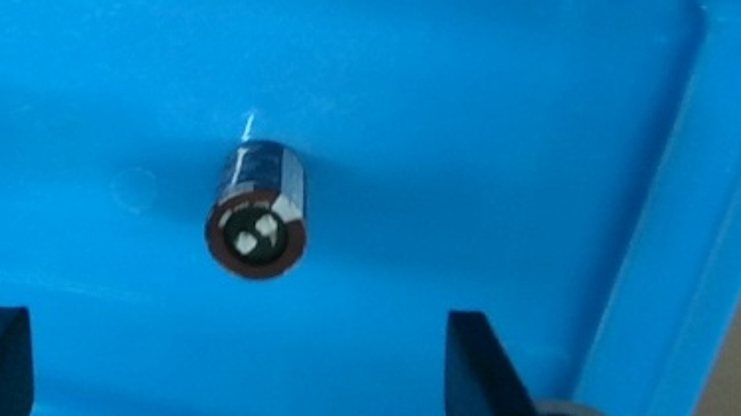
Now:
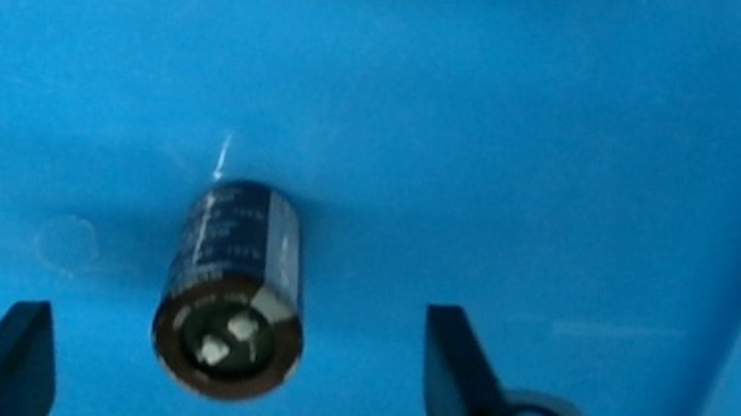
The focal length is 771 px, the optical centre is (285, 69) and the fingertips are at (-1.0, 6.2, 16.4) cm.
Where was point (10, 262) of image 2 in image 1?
[92, 200]
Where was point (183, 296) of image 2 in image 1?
[226, 203]
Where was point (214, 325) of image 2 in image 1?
[247, 225]
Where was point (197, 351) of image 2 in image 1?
[235, 243]
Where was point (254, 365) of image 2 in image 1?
[272, 254]
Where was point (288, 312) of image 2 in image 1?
[297, 214]
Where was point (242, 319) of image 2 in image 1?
[266, 220]
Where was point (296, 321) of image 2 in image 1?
[301, 225]
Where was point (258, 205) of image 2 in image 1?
[275, 154]
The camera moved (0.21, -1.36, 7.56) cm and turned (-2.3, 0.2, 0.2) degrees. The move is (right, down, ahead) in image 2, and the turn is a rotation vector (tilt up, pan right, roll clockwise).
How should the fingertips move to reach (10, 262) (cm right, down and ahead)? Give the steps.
Same point in image 1: (92, 200)
Lens distortion: small
Corrected for the turn = (92, 200) rotated by (2.3, -0.2, -0.2) degrees = (91, 169)
Parallax in y = 169 − 262 = -93 px
Pixels from centre = 169 − 69 = 100 px
Depth = (focal length × move down − pixels from centre × move ahead) / parallax = (771 × (-1.36) − 100 × 7.56) / (-93) = (-1048.56 − 756) / (-93) = -1804.56 / (-93) = 19.4 cm
Right of the camera = (x − centre x) × depth / focal length = (10 − 285) × 19.4 / 771 = -6.9 cm
Down from the camera = (y − centre y) × depth / focal length = (262 − 69) × 19.4 / 771 = 4.9 cm
From the fingertips = (right, down, depth) − fingertips = (-6.9, 4.9, 19.4) − (-1.0, 6.2, 16.4) = (-5.9, -1.3, 3.0) cm
Would closing now pinch that exact spot? no
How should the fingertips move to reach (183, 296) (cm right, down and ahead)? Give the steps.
Same point in image 1: (226, 203)
Lens distortion: small
Corrected for the turn = (226, 203) rotated by (2.3, -0.2, -0.2) degrees = (224, 172)
Parallax in y = 172 − 296 = -124 px
Pixels from centre = 172 − 69 = 103 px
Depth = (focal length × move down − pixels from centre × move ahead) / parallax = (771 × (-1.36) − 103 × 7.56) / (-124) = (-1048.56 − 778.68) / (-124) = -1827.24 / (-124) = 14.7 cm
Right of the camera = (x − centre x) × depth / focal length = (183 − 285) × 14.7 / 771 = -1.9 cm
Down from the camera = (y − centre y) × depth / focal length = (296 − 69) × 14.7 / 771 = 4.3 cm
From the fingertips = (right, down, depth) − fingertips = (-1.9, 4.3, 14.7) − (-1.0, 6.2, 16.4) = (-0.9, -1.9, -1.7) cm
Would closing now pinch that exact spot? no
